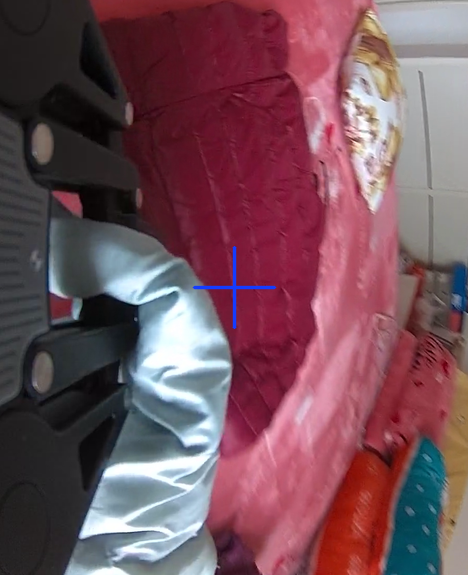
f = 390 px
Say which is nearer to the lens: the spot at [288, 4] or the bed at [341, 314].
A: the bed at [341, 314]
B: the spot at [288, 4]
B
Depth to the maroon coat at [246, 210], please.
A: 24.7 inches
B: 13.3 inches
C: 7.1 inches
B
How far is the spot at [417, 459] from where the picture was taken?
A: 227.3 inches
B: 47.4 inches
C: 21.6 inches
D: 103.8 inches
B
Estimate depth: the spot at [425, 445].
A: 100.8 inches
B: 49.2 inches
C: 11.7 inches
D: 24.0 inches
B
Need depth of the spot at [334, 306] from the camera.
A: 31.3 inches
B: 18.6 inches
A
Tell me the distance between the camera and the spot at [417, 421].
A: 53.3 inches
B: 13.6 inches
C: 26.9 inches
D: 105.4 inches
A
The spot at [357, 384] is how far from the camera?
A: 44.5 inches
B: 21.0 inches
A
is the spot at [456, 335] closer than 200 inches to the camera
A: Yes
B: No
A
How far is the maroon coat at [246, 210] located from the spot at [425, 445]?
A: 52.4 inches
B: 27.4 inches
A
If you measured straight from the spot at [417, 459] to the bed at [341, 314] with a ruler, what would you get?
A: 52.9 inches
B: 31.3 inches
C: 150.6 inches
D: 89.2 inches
B
